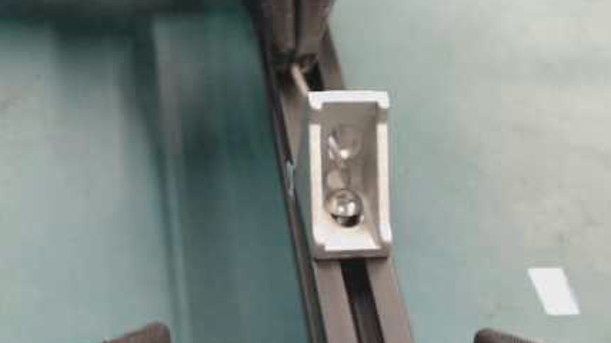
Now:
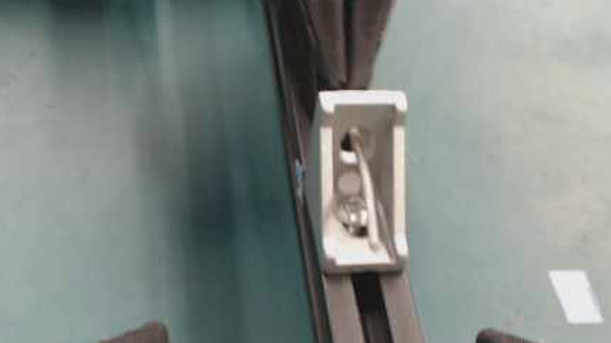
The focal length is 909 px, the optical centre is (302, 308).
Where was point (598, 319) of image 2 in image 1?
[575, 312]
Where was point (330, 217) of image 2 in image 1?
[319, 208]
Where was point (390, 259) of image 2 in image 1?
[376, 245]
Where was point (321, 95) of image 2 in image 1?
[310, 95]
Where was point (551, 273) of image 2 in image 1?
[530, 270]
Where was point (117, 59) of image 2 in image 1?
[118, 80]
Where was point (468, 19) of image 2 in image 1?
[450, 43]
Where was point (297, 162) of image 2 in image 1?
[288, 163]
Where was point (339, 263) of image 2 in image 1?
[328, 249]
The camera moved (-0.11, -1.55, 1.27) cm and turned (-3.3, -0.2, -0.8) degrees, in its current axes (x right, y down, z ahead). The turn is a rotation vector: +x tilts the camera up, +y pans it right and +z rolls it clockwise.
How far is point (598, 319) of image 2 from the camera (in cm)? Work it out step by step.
In image 1: (575, 312)
Lens distortion: small
With the camera's turn undone = (575, 312) rotated by (3.3, 0.2, 0.8) degrees = (579, 263)
Shift in y = 263 - 319 = -56 px
Pixels from centre = 263 - 308 = -45 px
Depth = (focal length * move down - pixels from centre * move ahead) / shift = (909 * (-1.55) - (-45) * 1.27) / (-56) = (-1408.95 - (-57.15)) / (-56) = -1351.8 / (-56) = 24.1 cm
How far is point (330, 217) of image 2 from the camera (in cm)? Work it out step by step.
In image 1: (319, 208)
Lens distortion: small
With the camera's turn undone = (319, 208) rotated by (3.3, 0.2, 0.8) degrees = (324, 155)
Shift in y = 155 - 217 = -62 px
Pixels from centre = 155 - 308 = -153 px
Depth = (focal length * move down - pixels from centre * move ahead) / shift = (909 * (-1.55) - (-153) * 1.27) / (-62) = (-1408.95 - (-194.31)) / (-62) = -1214.64 / (-62) = 19.6 cm
